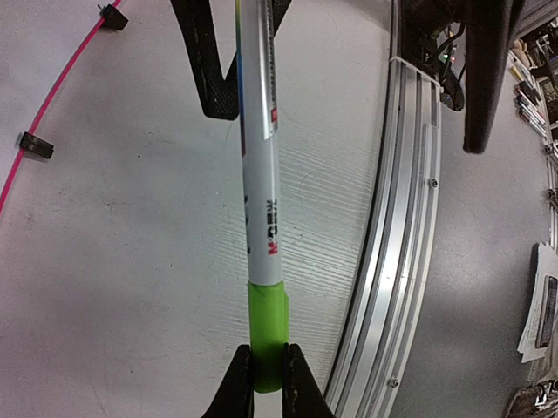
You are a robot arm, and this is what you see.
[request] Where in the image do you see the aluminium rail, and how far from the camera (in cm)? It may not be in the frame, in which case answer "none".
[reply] (405, 244), 30.9 cm
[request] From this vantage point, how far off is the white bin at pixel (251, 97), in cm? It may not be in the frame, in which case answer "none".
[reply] none
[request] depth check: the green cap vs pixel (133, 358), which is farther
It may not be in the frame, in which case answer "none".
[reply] pixel (133, 358)
